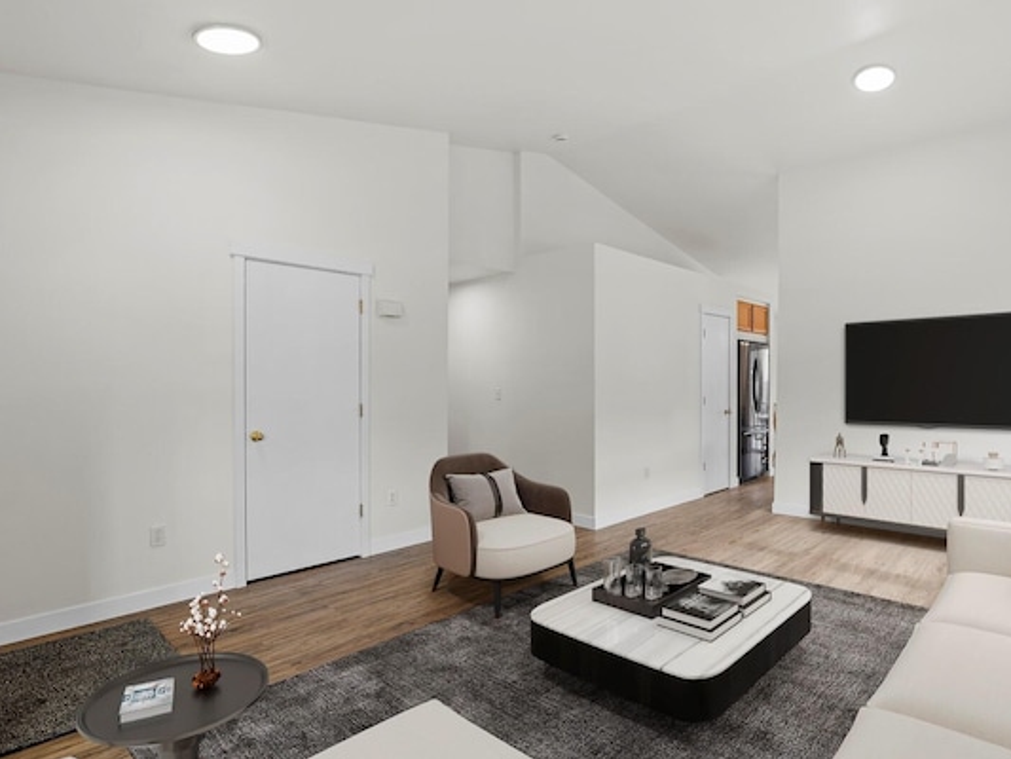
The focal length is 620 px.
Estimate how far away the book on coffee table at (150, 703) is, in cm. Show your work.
Opposite edges: (119, 706), (174, 695)
True size ≈ 15.4 cm
Size in pixels = √((174 - 119)² + (706 - 695)²) = 56 px
Depth = focal length · true size / size in pixels = 620 · 15.4 / 56 = 170.5 cm
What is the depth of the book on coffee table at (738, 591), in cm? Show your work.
Opposite edges: (698, 590), (768, 592)
True size ≈ 30.3 cm
Size in pixels = √((768 - 698)² + (592 - 590)²) = 70 px
Depth = focal length · true size / size in pixels = 620 · 30.3 / 70 = 268.4 cm
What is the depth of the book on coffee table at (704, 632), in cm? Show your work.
Opposite edges: (657, 621), (741, 618)
True size ≈ 32.4 cm
Size in pixels = √((741 - 657)² + (621 - 618)²) = 84 px
Depth = focal length · true size / size in pixels = 620 · 32.4 / 84 = 239.1 cm
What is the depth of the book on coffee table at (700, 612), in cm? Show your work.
Opposite edges: (660, 615), (739, 612)
True size ≈ 31.1 cm
Size in pixels = √((739 - 660)² + (615 - 612)²) = 79 px
Depth = focal length · true size / size in pixels = 620 · 31.1 / 79 = 244.1 cm
